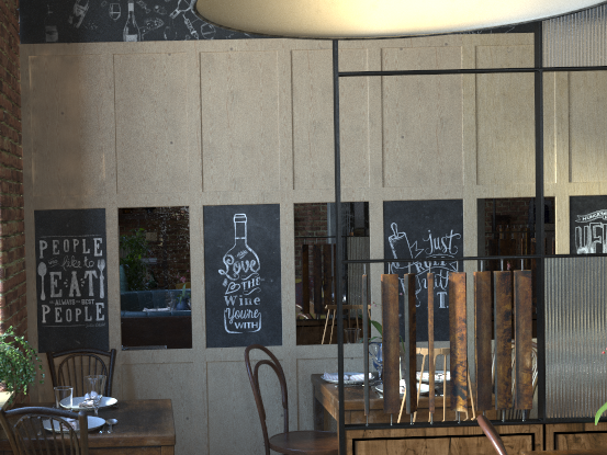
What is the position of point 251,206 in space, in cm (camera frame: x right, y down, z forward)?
(-28, -11, 519)

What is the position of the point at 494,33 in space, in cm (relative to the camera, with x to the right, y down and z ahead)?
(101, -104, 540)

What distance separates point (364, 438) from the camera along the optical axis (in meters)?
3.50

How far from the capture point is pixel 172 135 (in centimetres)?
512

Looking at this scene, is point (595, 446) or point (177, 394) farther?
point (177, 394)

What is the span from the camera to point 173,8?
5.13m

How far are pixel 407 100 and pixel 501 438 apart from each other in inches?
88.9

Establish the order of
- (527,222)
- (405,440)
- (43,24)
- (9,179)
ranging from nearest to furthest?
(405,440) < (9,179) < (43,24) < (527,222)

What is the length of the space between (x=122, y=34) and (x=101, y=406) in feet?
6.53

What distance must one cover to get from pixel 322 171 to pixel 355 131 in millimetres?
279

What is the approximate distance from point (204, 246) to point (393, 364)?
1880 millimetres

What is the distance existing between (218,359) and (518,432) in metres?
2.00

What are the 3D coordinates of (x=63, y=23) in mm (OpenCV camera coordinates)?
(-1273, -1085, 5034)

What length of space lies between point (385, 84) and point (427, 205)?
69 centimetres

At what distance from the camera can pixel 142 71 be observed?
509cm

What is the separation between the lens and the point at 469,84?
5361mm

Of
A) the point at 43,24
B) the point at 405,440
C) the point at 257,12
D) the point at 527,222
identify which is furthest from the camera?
the point at 527,222

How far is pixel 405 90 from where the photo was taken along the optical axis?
17.4 feet

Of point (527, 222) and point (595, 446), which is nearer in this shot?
point (595, 446)

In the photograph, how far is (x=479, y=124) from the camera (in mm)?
5381

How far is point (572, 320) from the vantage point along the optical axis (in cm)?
364

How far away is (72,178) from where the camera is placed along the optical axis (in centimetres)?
504

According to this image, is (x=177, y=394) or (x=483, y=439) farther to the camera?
(x=177, y=394)
